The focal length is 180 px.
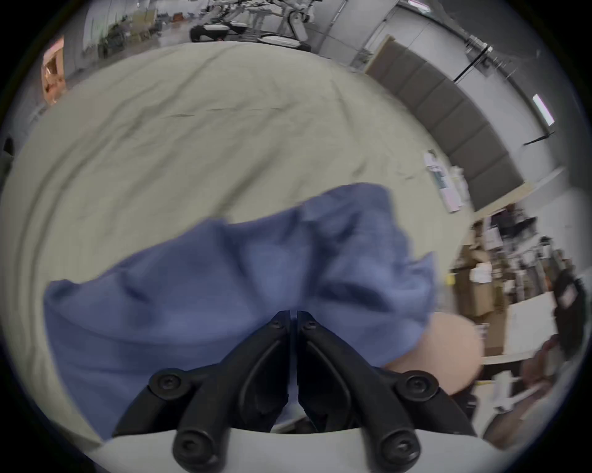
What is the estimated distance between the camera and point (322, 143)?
9.17 inches

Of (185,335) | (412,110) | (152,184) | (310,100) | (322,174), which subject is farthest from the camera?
(412,110)

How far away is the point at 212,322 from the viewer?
0.348 feet

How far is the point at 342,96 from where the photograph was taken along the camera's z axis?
35.0 cm

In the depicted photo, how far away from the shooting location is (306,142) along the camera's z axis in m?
0.221

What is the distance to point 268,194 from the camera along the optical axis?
171 millimetres

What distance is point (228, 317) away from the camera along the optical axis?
0.110 metres

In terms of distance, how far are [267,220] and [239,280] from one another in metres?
0.062

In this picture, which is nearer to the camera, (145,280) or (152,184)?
(145,280)

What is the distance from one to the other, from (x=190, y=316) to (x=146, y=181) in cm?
14.0

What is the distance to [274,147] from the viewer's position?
19.8 cm

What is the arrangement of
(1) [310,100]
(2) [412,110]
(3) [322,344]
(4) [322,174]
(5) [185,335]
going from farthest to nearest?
(2) [412,110] → (1) [310,100] → (4) [322,174] → (5) [185,335] → (3) [322,344]

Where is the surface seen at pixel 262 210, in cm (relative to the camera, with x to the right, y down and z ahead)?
(-3.2, -2.6, 16.3)

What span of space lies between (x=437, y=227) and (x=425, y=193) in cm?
8.3

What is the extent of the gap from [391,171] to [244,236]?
285 millimetres

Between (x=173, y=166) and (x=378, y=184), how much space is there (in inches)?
10.90

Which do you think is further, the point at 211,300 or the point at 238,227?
the point at 238,227

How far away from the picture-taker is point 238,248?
0.137m

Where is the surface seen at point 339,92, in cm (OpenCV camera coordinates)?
(11.9, -39.8, 36.2)

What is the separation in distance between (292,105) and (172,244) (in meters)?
0.292

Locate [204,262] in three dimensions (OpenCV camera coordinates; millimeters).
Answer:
(-69, 19, 119)

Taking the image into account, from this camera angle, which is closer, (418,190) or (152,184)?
(152,184)

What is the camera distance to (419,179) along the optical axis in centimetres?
32.9
